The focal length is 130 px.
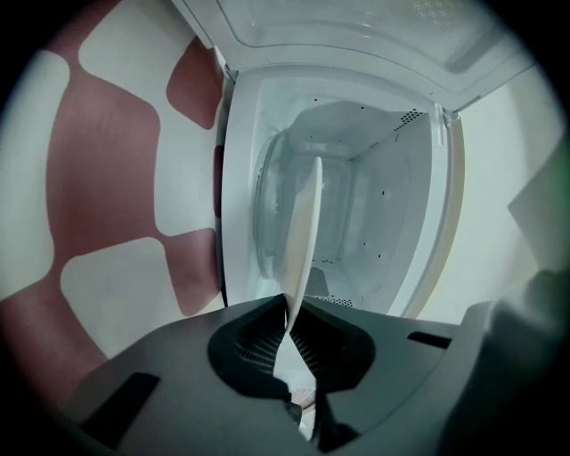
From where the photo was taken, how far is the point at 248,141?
0.361ft

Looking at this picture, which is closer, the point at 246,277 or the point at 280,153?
the point at 246,277

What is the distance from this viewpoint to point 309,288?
0.242 metres

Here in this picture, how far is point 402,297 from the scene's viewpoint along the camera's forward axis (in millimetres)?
119

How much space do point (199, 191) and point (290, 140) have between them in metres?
0.222

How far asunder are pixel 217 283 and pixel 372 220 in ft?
0.899

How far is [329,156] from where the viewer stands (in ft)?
1.004

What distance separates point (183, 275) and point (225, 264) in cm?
4.8

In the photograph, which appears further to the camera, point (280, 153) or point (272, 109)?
point (280, 153)

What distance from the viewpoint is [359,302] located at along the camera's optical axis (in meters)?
0.202

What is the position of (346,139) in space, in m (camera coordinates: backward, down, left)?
(-0.233, -0.181, -0.126)

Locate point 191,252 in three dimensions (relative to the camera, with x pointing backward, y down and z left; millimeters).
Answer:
(-106, 23, 84)

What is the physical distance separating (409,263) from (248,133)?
213mm

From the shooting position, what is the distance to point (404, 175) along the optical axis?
13.6 centimetres

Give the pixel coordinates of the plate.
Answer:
(303,232)

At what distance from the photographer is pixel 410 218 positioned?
0.403 feet

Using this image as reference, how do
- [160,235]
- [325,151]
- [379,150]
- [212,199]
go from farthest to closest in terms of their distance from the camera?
[325,151], [379,150], [212,199], [160,235]

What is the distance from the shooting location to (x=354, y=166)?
11.94 inches
